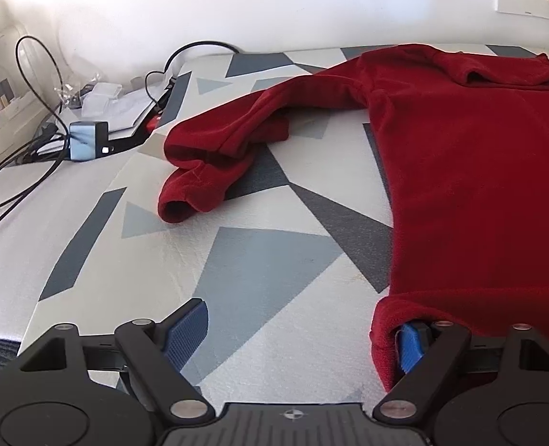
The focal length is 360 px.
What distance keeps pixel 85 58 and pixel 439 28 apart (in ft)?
2.084

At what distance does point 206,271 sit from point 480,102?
316mm

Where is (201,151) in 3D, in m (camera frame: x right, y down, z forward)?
(-0.067, -0.065, 0.320)

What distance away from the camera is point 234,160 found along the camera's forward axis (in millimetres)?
322

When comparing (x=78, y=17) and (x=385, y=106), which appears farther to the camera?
(x=78, y=17)

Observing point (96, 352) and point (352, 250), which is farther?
point (352, 250)

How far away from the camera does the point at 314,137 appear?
0.345 meters

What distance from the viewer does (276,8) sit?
486 millimetres

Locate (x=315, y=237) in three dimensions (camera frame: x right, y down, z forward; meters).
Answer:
(0.029, 0.010, 0.251)

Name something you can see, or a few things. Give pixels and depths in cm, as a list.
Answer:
- ironing board [252,269]: 24.2 cm
- red long-sleeved shirt [521,192]: 21.0 cm

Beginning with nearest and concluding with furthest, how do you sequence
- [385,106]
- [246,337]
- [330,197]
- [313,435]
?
1. [313,435]
2. [246,337]
3. [330,197]
4. [385,106]

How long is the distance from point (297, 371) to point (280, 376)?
0.033 ft

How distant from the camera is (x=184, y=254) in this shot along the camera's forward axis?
0.262m

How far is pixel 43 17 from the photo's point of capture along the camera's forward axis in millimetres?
479

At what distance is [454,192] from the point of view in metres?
0.221

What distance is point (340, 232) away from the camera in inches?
9.83

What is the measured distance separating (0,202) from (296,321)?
0.406 meters

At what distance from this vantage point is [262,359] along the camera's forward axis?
0.192 metres
